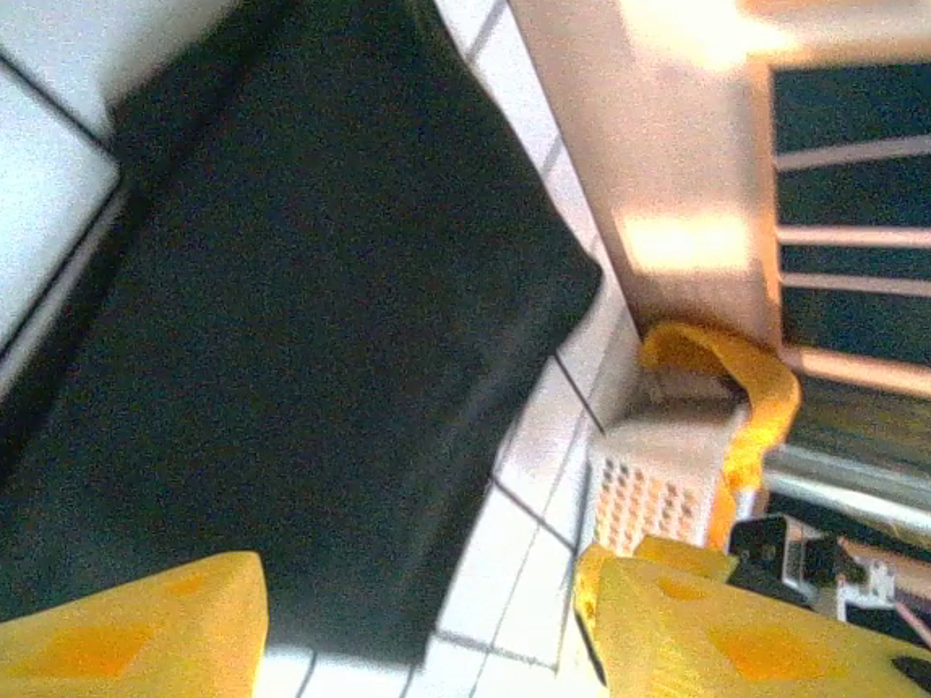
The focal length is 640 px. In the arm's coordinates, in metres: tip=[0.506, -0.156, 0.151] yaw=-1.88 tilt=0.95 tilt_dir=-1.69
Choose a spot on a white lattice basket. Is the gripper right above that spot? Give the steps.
White lattice basket: pixel (644, 487)
Going straight down, the gripper lands at: (6, 384)
Offset right in the image ≈ 0.395 m
Offset up in the image ≈ -0.190 m
Image right, in the arm's axes = (cos(yaw), sin(yaw)) = (cos(-1.88), sin(-1.88)) = (-0.304, -0.953)
Image up, in the arm's axes = (-sin(yaw), cos(yaw)) = (0.953, -0.304)
Move = offset right × image right + offset up × image up = 0.395 × (-0.304, -0.953) + (-0.190) × (0.953, -0.304) = (-0.301, -0.319) m
Goal = tip + move = (0.506, -0.156) + (-0.301, -0.319) = (0.205, -0.475) m
Distance to move = √((-0.301)² + (-0.319)²) = 0.439 m
Lined up (within 0.02 m)? 0.439 ≥ 0.02, so no
